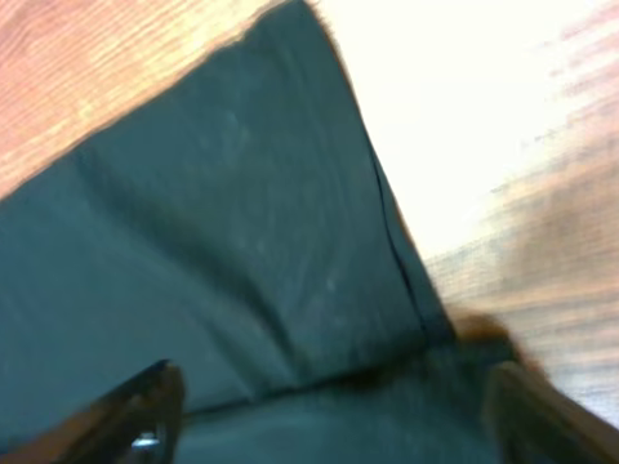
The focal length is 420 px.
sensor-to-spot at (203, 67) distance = 197 millimeters
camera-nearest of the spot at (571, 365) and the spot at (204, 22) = The spot at (571, 365)
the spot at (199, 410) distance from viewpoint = 227 millimeters
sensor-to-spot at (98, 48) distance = 220 millimeters
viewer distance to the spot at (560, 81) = 140 millimeters
